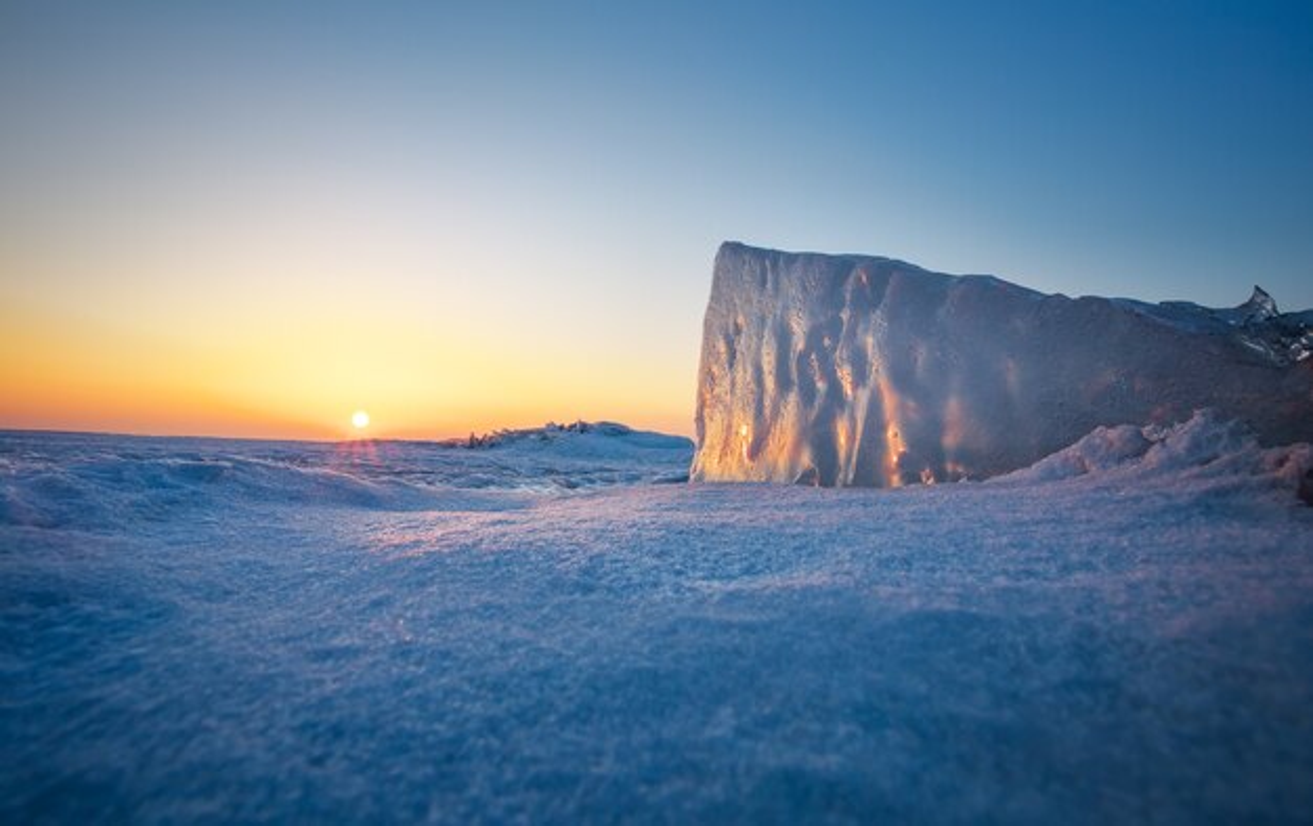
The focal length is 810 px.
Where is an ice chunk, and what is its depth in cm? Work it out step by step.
Position in the image: (961, 370)
Opposite edges: (701, 374), (1309, 370)
Size in pixels = √((1309 − 701)² + (374 − 370)²) = 608 px
True size ≈ 120.0 cm
Distance from the camera = focal length × true size / size in pixels = 810 × 120.0 / 608 = 159.9 cm
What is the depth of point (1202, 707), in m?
0.584
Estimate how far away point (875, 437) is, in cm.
168.6
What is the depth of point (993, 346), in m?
1.537
